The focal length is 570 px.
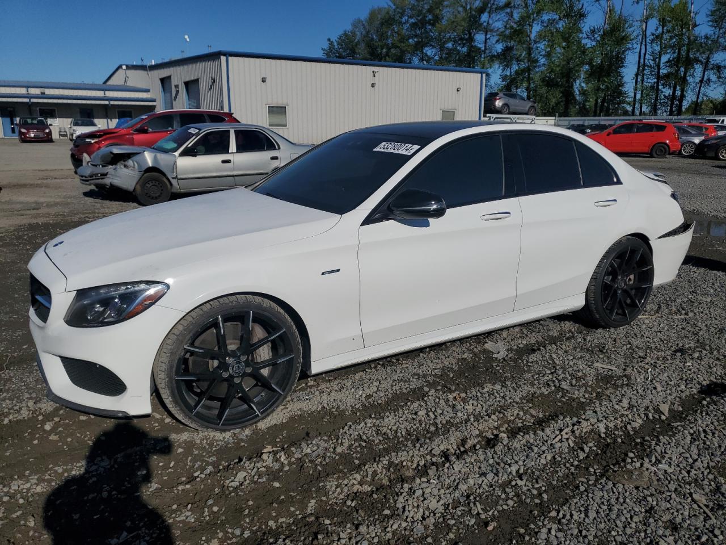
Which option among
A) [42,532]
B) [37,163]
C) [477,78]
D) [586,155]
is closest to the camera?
[42,532]

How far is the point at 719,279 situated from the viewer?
20.0 feet

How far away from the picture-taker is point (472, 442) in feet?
10.1

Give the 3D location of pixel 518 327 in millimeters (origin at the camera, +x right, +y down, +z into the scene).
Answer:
(1299, 461, 4734)

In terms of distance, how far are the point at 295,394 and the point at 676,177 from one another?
17073 mm

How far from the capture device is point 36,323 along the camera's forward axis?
3.04 m

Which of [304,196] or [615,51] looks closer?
[304,196]

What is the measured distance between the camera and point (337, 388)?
12.1 ft

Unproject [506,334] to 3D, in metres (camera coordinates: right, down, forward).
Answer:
(1.16, 0.50, 4.59)

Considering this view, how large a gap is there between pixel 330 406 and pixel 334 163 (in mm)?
1730

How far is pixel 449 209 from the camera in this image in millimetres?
3594

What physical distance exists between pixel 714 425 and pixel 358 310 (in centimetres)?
213

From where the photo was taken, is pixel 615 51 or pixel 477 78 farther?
pixel 615 51

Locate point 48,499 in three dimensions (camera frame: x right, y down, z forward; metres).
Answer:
(-1.42, 1.03, 2.56)

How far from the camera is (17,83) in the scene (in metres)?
48.7

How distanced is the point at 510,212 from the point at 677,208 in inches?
76.5

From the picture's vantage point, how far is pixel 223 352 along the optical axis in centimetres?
298

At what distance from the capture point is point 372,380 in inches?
149

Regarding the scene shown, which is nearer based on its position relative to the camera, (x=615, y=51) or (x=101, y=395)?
(x=101, y=395)

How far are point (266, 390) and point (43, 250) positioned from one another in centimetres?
161

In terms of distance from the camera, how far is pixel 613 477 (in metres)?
2.78

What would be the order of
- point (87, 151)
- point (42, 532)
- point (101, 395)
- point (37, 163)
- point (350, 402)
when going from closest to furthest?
point (42, 532) < point (101, 395) < point (350, 402) < point (87, 151) < point (37, 163)

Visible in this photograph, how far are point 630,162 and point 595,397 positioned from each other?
77.2 feet
